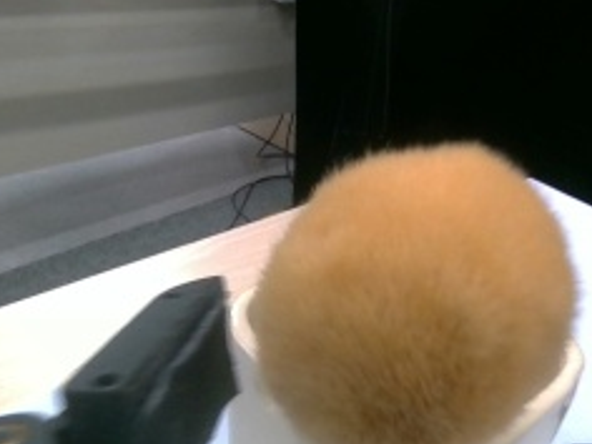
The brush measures 4.2 cm across.
